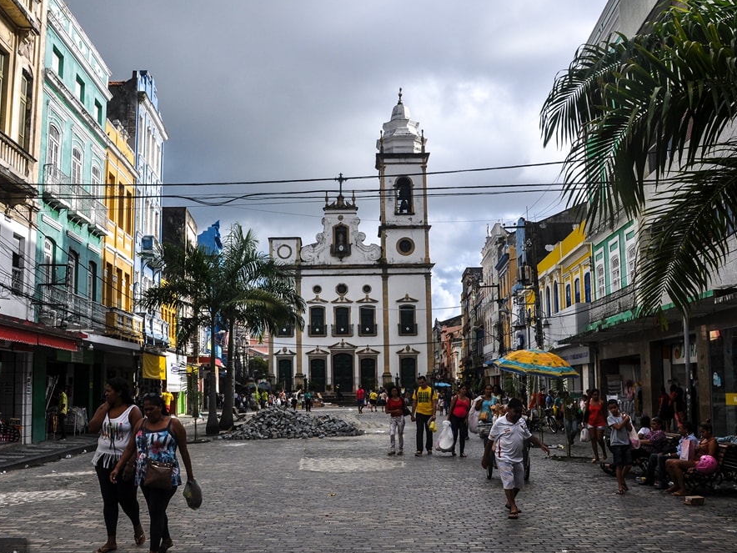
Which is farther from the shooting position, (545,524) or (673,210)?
(545,524)

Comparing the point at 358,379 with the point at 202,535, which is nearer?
the point at 202,535

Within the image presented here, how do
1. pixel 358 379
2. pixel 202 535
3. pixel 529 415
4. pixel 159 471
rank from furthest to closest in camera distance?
pixel 358 379 → pixel 529 415 → pixel 202 535 → pixel 159 471

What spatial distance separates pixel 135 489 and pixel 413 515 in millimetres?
3525

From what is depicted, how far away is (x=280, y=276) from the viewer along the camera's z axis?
95.3ft

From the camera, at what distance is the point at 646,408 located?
84.5 feet

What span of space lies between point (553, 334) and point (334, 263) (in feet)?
94.1

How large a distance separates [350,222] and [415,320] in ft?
31.6

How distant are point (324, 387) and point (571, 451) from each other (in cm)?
4598

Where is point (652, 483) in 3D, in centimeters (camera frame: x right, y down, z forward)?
(423, 309, 1229)

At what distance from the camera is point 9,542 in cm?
749

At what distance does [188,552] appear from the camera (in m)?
7.11

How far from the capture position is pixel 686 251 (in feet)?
23.6

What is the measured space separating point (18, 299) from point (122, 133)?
41.4ft

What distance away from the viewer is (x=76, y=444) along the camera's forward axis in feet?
65.2

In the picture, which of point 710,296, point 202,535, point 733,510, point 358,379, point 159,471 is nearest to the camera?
point 159,471

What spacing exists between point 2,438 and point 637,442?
576 inches

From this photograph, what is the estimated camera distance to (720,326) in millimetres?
20137

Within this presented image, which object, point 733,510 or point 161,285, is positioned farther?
point 161,285

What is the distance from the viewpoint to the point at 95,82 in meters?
26.6

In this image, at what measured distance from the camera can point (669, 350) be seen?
964 inches

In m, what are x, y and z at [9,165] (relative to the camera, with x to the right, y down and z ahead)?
(-8.20, -2.53, 17.96)

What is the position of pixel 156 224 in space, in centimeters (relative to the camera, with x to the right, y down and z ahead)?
(-990, -241, 3708)
